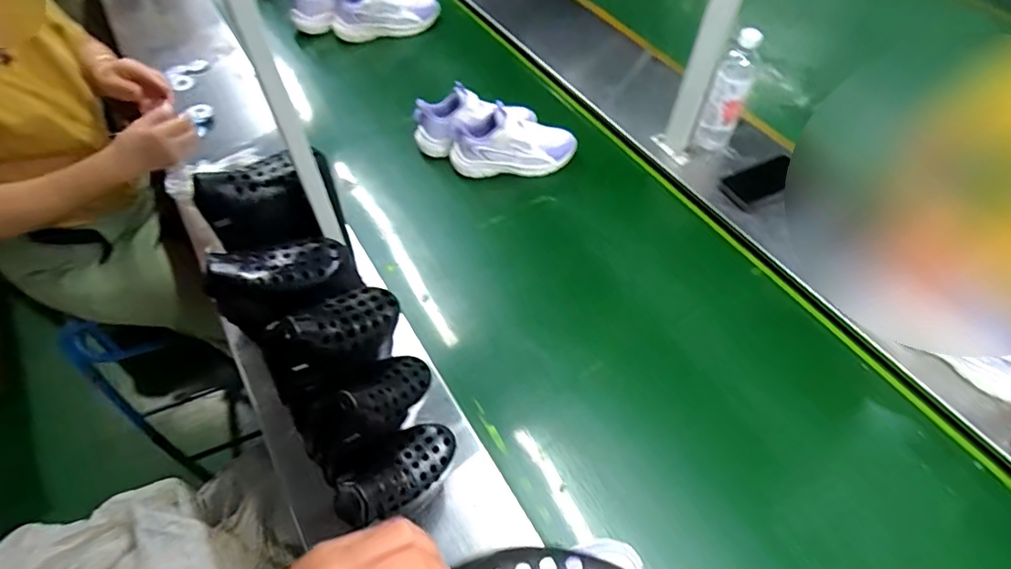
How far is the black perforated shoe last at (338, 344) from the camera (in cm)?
55.0
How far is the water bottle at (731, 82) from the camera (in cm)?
92.0
